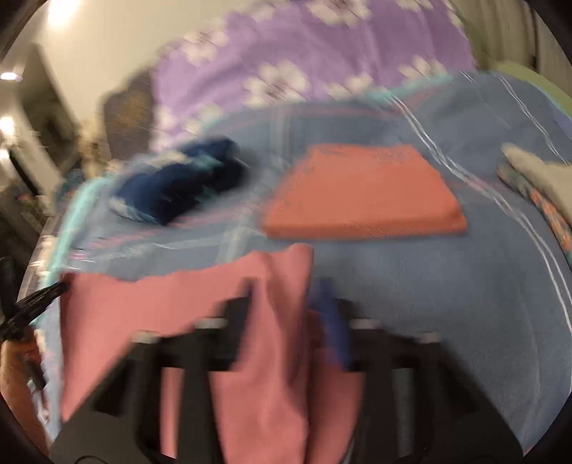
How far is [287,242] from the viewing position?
21.1 centimetres

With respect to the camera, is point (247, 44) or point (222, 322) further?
point (247, 44)

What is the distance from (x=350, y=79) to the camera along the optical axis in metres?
0.63

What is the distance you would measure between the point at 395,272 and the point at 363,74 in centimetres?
76.5

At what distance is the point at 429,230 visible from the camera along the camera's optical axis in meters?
0.16

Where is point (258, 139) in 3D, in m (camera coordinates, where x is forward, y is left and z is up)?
(0.443, 0.060, 0.184)

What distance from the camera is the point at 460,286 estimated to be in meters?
0.12

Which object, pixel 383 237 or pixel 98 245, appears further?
pixel 98 245

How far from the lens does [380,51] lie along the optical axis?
1.876 feet

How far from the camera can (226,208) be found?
309 millimetres

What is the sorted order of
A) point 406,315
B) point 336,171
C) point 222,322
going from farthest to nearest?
point 336,171
point 406,315
point 222,322

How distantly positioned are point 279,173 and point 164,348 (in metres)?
0.37

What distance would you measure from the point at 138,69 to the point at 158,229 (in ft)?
3.70

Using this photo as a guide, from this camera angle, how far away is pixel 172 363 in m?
0.06

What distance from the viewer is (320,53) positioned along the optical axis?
62.3 cm

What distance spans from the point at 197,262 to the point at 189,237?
56mm

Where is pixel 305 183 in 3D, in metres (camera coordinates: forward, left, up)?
(0.260, -0.023, 0.051)
